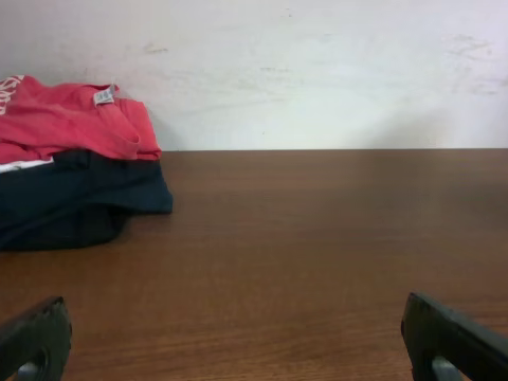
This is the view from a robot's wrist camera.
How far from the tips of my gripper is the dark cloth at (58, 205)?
Around 32.9 cm.

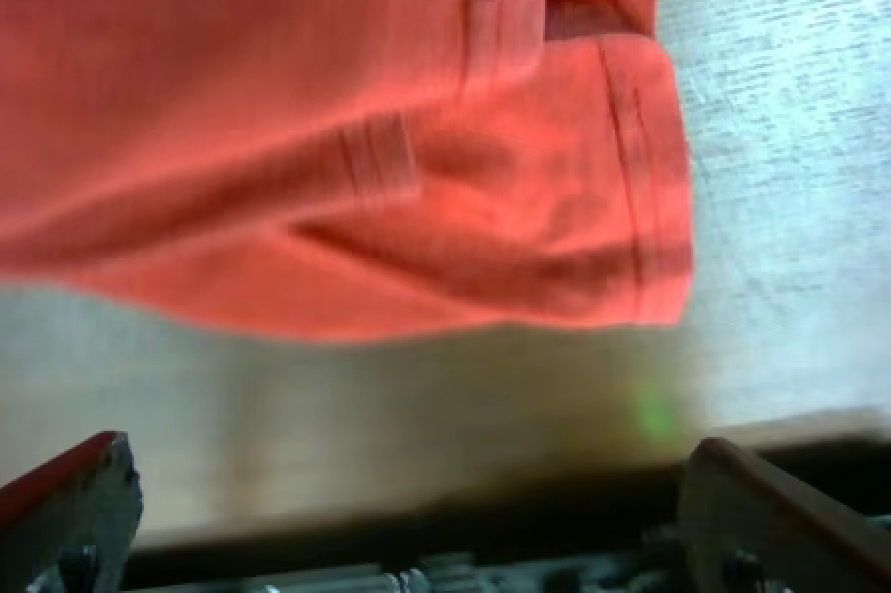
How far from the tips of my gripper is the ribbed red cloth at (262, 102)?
Around 7.9 cm.

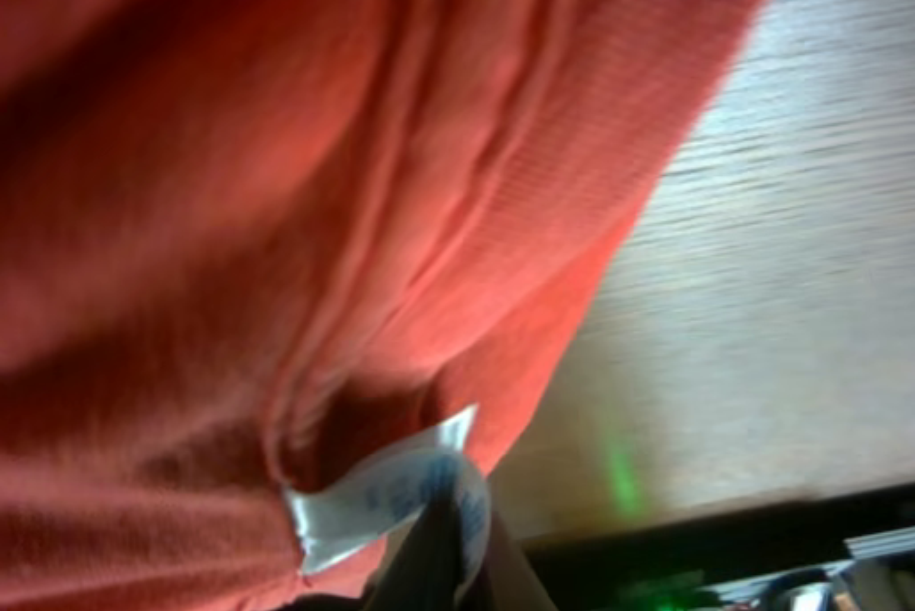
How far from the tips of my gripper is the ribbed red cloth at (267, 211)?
Around 5.8 cm.

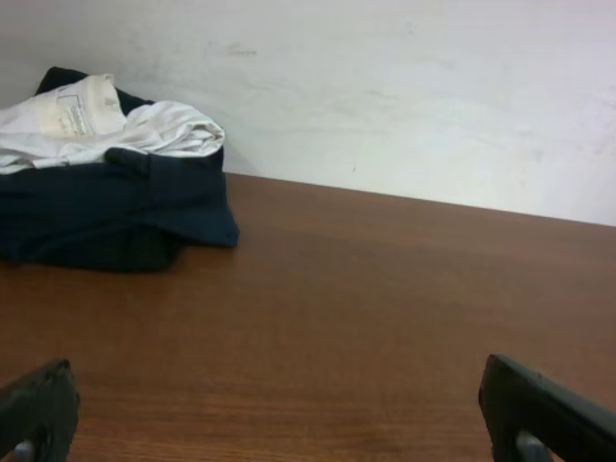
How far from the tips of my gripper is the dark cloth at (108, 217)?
Around 31.8 cm.

